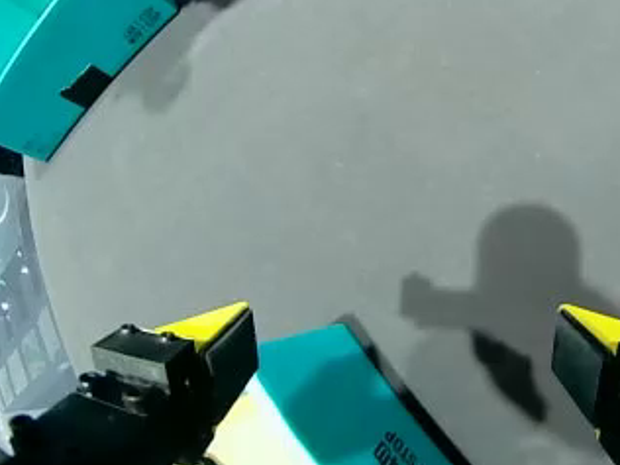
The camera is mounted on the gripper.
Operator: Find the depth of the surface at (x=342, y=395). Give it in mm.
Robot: 233 mm, roughly.
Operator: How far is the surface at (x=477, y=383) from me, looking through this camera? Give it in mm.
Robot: I'd estimate 269 mm.
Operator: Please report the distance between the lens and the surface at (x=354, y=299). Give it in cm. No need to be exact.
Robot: Around 31 cm.
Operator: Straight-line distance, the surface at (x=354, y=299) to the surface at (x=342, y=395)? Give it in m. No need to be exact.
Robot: They're about 0.09 m apart.
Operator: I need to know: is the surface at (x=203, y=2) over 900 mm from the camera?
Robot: no
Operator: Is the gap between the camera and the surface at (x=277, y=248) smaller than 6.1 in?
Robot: no
